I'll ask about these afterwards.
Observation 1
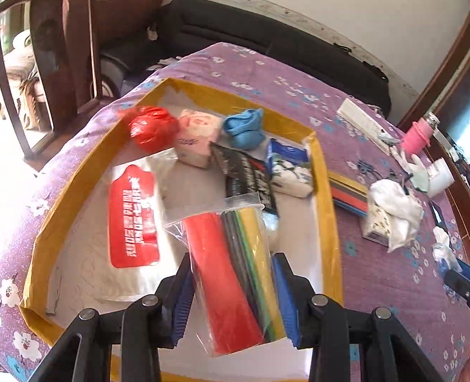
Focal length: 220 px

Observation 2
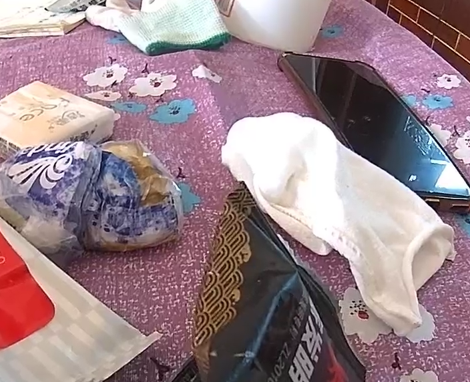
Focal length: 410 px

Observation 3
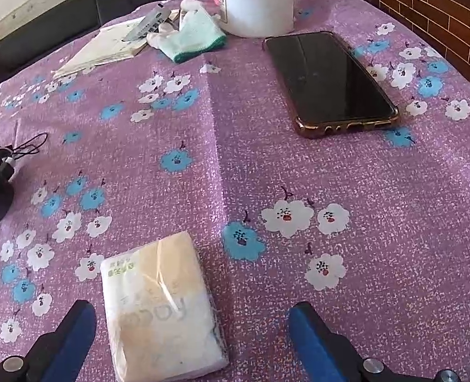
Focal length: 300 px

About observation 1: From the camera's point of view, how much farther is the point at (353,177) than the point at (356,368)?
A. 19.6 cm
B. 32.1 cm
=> A
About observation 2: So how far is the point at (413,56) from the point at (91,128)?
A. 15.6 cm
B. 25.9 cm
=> B
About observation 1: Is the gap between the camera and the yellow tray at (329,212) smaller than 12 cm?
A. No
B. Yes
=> A
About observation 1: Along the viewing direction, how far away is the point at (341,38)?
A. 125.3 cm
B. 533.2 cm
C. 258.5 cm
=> A
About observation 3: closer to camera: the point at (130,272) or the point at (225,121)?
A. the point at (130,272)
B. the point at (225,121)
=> A
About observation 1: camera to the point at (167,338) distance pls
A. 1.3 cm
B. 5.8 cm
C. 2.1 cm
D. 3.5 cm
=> B
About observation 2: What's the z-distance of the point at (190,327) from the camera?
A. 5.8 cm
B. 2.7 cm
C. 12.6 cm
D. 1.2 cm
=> C
